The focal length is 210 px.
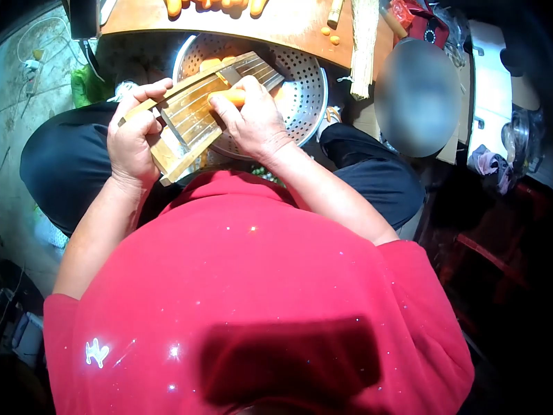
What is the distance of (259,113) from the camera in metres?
0.245

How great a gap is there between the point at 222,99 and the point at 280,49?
0.329m

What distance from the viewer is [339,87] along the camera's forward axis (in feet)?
2.058

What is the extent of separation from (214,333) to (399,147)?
859 mm

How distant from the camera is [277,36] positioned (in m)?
0.333

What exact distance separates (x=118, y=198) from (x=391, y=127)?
2.930 feet

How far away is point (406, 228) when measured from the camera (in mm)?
1231

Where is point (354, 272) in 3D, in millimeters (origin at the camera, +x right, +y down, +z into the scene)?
(65, 54, 164)

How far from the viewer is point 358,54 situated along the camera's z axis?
36.8cm

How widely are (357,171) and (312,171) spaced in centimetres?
15.3

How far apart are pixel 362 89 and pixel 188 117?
0.386 metres

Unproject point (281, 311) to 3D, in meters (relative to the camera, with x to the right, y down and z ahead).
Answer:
(0.005, 0.072, 0.136)

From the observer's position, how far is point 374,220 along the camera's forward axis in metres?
0.269

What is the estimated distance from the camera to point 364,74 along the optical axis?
38.5cm

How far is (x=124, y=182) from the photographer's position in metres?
0.188

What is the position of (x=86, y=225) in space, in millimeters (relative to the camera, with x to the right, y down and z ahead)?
(-219, 24, 173)

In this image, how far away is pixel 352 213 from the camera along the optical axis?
0.265 metres

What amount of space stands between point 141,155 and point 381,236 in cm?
30.7
